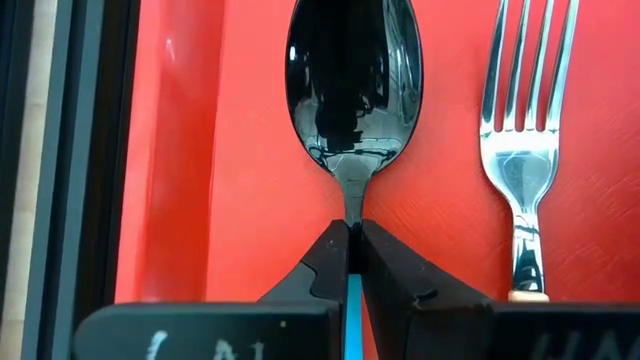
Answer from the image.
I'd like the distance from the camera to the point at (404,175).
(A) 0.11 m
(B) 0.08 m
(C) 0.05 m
A
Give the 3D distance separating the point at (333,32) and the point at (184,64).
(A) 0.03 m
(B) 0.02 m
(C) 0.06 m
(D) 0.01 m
C
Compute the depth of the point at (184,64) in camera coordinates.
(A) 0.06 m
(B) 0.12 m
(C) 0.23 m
B
